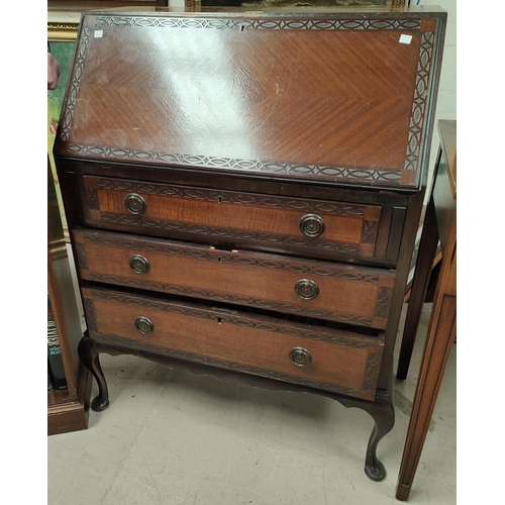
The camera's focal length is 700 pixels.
the carved leg foot at (379, 429) z distance from camera	1.63 meters
the surface at (100, 62) z-depth	1.58 meters
the slanted desk lid depth estimate	1.49 meters
the surface at (168, 334) depth value	1.68 meters
the surface at (233, 63) range from camera	1.52 meters
